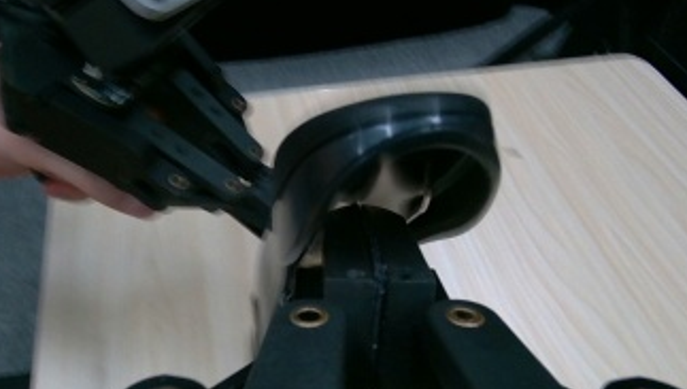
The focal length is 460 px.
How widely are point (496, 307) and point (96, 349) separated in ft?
0.866

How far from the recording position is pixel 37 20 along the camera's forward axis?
0.154m

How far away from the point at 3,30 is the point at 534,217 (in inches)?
14.00

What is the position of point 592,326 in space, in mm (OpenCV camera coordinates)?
(171, 91, 322)

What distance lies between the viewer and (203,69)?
0.634ft

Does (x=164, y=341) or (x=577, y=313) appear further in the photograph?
(x=577, y=313)

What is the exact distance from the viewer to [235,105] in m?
0.201

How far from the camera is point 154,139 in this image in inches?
6.59

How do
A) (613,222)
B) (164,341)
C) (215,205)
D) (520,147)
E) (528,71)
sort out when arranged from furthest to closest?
(528,71)
(520,147)
(613,222)
(164,341)
(215,205)

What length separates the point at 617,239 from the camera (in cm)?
37.1

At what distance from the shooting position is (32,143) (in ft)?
0.573

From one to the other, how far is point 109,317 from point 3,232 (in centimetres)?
92.4

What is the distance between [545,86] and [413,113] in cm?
44.6

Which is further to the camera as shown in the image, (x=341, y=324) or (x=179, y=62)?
(x=179, y=62)

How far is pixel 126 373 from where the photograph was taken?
0.878ft

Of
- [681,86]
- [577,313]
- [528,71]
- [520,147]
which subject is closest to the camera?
[577,313]

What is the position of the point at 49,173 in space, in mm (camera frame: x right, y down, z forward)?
(-123, -9, 187)

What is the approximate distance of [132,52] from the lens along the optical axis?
151 mm

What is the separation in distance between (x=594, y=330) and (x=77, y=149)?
12.97 inches

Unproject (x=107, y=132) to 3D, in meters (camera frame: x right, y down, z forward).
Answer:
(-0.083, -0.022, 0.158)

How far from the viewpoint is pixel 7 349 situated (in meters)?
0.840

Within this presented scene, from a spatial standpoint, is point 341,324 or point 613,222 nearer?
point 341,324

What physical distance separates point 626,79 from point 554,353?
335 millimetres
